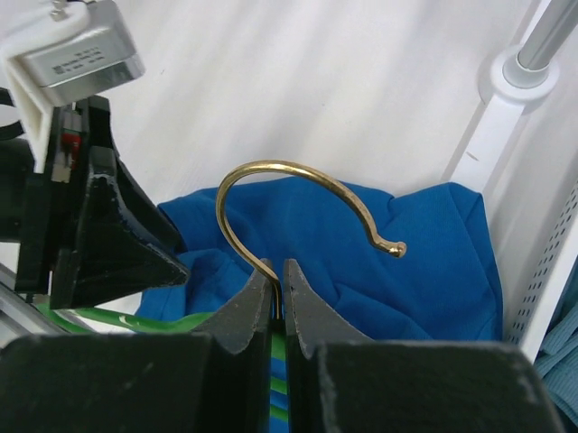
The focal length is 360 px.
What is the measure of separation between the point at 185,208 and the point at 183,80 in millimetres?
161

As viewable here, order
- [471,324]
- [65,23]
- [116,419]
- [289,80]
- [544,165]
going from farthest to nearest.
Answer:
1. [289,80]
2. [544,165]
3. [471,324]
4. [65,23]
5. [116,419]

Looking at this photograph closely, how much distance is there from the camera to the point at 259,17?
39.3 cm

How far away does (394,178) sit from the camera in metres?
0.335

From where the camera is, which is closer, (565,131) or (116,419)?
(116,419)

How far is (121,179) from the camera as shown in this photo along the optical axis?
232mm

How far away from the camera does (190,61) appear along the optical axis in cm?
39.6

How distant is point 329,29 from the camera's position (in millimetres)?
376

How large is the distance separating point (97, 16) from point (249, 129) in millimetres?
236

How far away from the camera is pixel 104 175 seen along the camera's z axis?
16.1 centimetres

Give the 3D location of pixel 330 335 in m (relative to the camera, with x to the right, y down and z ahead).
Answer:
(0.009, 0.025, 0.075)

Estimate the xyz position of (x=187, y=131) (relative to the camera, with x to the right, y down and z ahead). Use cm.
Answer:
(-10.9, -9.5, 38.0)

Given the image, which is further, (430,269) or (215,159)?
(215,159)

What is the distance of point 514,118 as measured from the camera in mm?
310

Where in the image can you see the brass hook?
(298, 171)

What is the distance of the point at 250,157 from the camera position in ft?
1.189

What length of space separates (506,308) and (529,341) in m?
0.090

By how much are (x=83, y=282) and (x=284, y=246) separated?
16.7 centimetres
